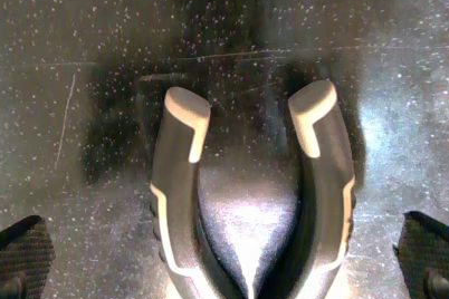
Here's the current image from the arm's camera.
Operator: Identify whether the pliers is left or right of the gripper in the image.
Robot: right
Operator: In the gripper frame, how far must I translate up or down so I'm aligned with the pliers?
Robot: down by 0.017 m
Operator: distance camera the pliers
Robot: 0.105 m
